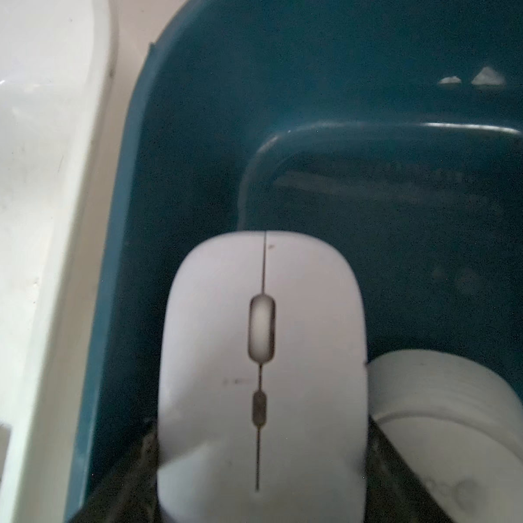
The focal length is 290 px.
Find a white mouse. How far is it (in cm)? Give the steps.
Location: (264, 385)
Edge pixels: (160, 377), (366, 377)
Size in the image = 366 - 160 = 206 px
Physical size ~ 5.3 cm
Distance = focal length * physical size / size in the image = 290 * 5.3 / 206 = 7.5 cm
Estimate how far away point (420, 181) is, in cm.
11.9
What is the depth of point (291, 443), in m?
0.072
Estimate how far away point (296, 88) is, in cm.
11.2
